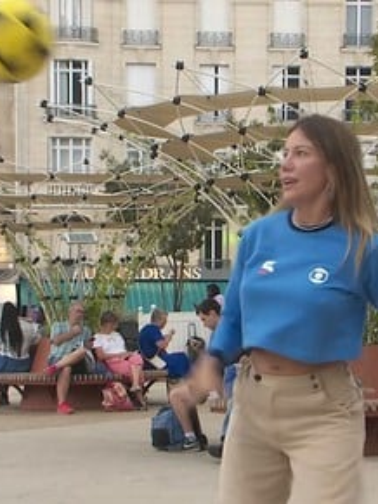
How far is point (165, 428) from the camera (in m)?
9.594
